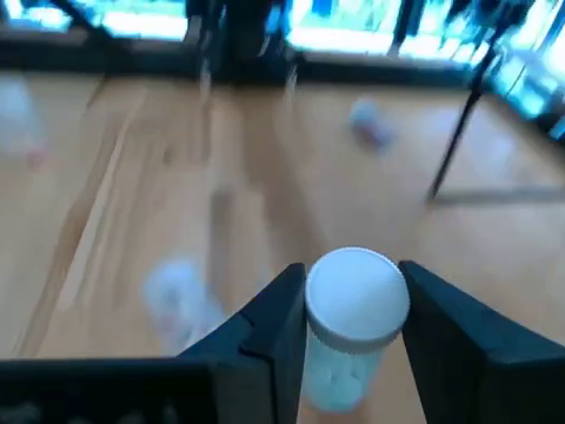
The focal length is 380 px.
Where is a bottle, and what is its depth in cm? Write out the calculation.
Pixel: (357, 302)
Edges: (309, 328), (399, 331)
Size in pixels = sqrt((399 - 309)**2 + (331 - 328)**2) = 90 px
Actual size ~ 2.1 cm
Distance = focal length * actual size / size in pixels = 380 * 2.1 / 90 = 8.9 cm
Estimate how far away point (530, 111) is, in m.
0.524
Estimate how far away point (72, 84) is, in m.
0.436
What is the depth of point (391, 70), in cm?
55.2
